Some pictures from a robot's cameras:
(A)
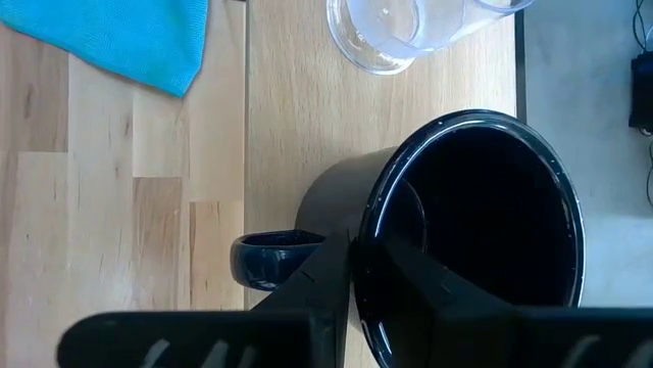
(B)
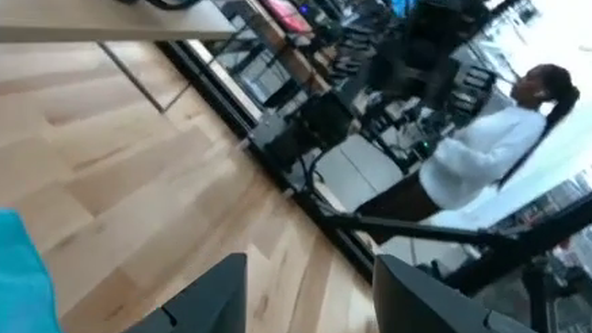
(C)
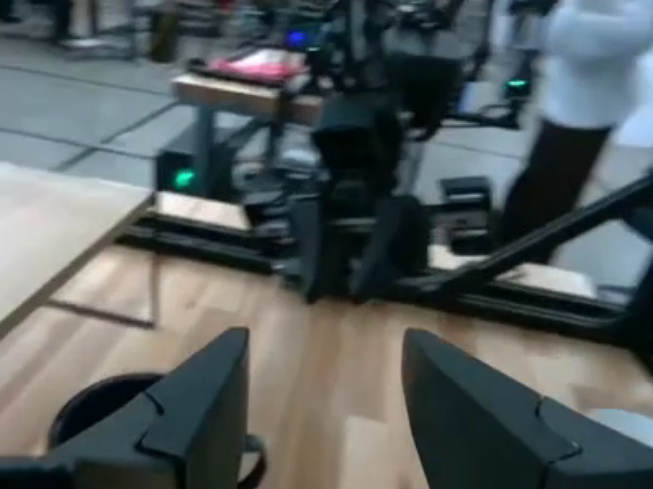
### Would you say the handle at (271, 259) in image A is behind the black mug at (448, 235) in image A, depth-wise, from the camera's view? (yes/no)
No

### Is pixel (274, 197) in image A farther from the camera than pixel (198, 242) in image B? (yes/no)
No

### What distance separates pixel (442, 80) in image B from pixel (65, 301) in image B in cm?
44.6 cm

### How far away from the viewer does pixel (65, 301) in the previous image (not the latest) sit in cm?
29.9 cm

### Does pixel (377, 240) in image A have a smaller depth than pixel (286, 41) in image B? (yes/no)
Yes

